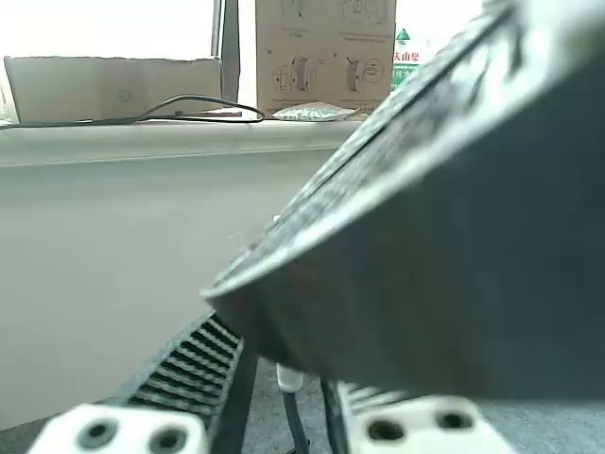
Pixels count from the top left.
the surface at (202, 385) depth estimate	86 mm
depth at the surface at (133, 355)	430 mm
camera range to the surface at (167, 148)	373 mm
